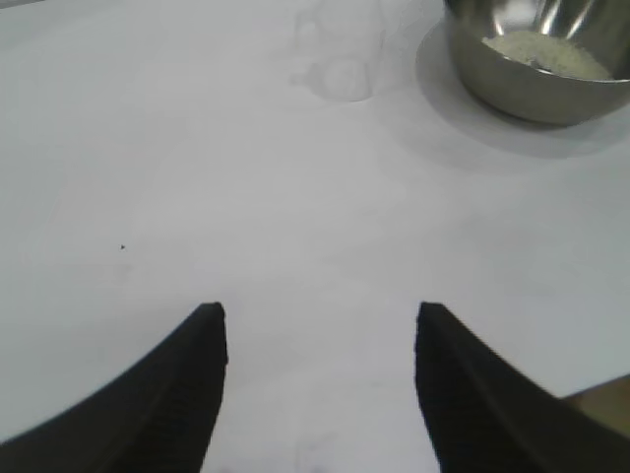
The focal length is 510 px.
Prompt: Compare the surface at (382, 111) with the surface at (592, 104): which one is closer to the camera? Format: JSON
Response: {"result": "surface at (592, 104)"}

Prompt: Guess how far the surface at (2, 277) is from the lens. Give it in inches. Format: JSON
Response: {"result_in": 14.8}

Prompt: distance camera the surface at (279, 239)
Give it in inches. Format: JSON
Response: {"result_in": 15.6}

